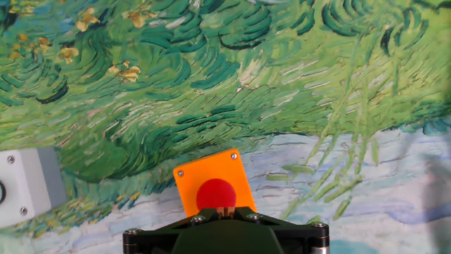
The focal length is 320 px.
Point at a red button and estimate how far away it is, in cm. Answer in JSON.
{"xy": [216, 196], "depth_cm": 30.7}
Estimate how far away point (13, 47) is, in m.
0.39
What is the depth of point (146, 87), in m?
0.40
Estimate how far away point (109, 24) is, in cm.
39.5
